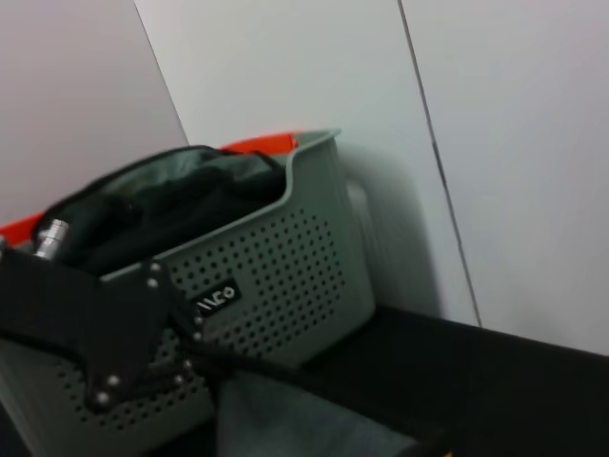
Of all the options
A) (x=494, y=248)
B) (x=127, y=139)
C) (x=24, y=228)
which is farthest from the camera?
(x=127, y=139)

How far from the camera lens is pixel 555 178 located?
0.459 meters

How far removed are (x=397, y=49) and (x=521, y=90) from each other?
0.394 feet

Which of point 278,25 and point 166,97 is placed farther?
point 166,97

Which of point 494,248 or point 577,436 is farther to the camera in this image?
point 494,248

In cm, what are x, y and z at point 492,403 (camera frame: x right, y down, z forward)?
(13.6, 12.9, 43.5)

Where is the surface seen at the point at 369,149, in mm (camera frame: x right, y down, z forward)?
(60, -84, 585)

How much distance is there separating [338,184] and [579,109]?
0.208 metres

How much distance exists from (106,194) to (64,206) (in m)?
0.045

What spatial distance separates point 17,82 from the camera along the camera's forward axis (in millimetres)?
686

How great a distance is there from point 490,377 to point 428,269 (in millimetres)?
160

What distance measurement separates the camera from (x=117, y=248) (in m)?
0.442

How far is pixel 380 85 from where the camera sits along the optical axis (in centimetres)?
54.0

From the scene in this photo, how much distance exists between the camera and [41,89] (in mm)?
701

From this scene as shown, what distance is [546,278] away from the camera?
1.667 feet

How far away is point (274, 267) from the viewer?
503mm

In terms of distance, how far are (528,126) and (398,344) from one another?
0.228 metres

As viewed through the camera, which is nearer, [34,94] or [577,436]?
[577,436]

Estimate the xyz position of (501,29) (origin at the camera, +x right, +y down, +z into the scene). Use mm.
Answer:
(143, -152, 435)

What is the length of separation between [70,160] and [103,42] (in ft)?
0.513

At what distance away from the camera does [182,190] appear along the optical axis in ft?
1.607

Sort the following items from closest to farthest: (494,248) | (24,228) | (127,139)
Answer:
1. (494,248)
2. (24,228)
3. (127,139)

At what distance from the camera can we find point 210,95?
0.735 metres
